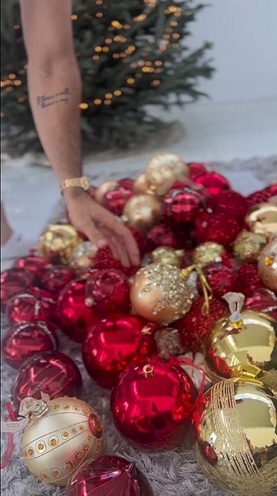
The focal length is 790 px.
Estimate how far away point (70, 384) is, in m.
0.940
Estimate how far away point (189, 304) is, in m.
0.995
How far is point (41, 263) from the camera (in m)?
1.206
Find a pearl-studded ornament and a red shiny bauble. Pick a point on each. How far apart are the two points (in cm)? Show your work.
Pearl-studded ornament: pixel (59, 437), depth: about 82.7 cm
Red shiny bauble: pixel (153, 403), depth: about 84.6 cm
Offset in the image plane: about 10.3 cm
Depth offset = 84.6 - 82.7 = 1.9 cm
Total distance = sqrt(offset in the image plane^2 + depth offset^2) = sqrt(10.3^2 + 1.9^2) = 10.5 cm
